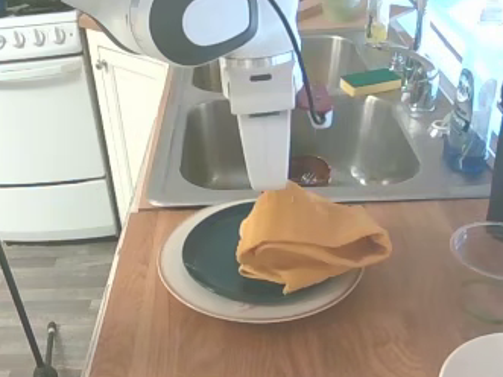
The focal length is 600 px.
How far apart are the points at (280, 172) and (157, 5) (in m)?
0.200
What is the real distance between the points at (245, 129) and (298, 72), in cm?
8.9
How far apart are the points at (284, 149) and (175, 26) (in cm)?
15.9
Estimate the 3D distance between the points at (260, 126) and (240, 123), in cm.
2.0
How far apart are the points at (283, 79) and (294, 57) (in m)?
0.036
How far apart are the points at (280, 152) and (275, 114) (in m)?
0.038
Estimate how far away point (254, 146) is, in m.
0.589
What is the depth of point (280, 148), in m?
0.585
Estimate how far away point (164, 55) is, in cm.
55.9
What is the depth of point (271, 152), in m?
0.588
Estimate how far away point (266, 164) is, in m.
0.593
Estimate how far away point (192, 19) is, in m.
0.538
